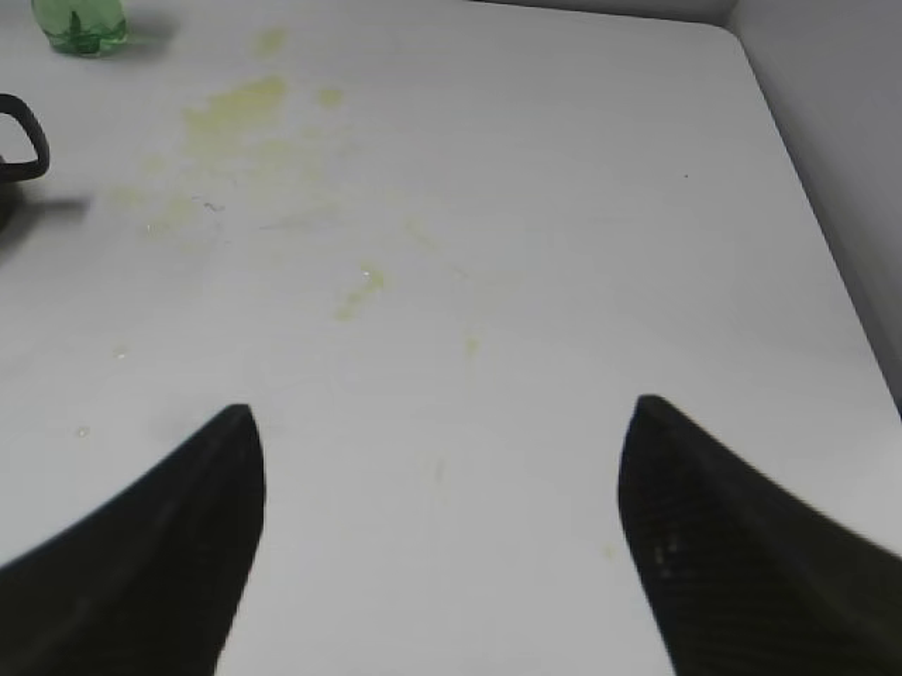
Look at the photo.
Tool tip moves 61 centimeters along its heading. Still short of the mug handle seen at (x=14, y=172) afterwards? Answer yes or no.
No.
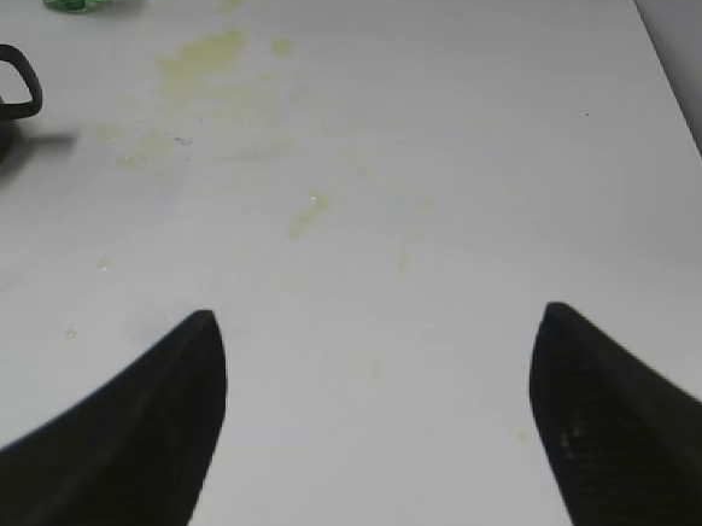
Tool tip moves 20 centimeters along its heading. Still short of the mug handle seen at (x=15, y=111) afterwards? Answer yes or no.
Yes.
